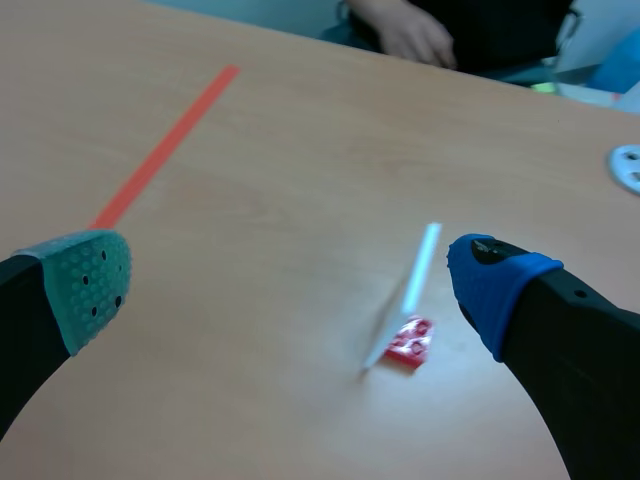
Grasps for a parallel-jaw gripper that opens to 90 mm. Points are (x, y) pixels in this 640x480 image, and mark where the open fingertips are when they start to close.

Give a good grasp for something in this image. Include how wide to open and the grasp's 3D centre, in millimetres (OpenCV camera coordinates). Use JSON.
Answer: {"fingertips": [[383, 282], [432, 300]], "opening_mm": 30, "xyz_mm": [47, 31, 228]}

